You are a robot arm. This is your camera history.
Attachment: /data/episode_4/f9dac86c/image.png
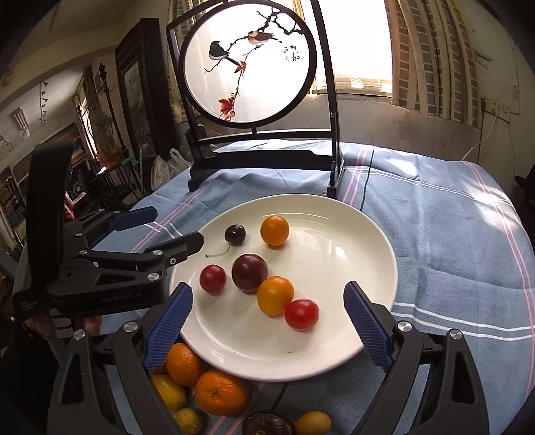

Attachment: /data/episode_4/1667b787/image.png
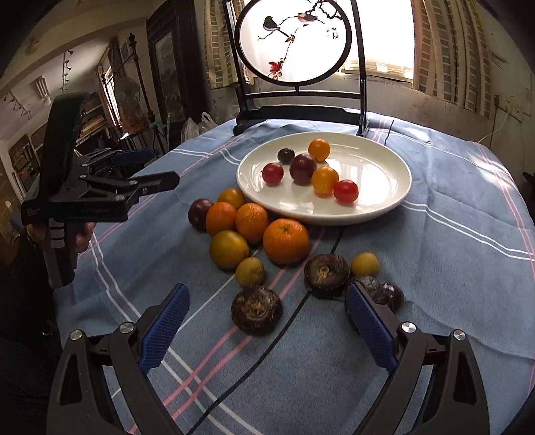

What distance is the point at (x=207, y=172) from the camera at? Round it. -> 37 cm
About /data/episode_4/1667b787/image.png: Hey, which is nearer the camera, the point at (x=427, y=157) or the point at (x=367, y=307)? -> the point at (x=367, y=307)
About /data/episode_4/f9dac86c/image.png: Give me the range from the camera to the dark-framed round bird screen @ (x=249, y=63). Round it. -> 30 cm
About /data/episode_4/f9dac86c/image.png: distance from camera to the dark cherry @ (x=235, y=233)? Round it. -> 28 cm
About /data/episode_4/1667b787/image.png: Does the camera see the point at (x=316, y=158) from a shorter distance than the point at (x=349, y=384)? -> no
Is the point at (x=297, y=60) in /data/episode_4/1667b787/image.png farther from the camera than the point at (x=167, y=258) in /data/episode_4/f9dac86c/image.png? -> yes
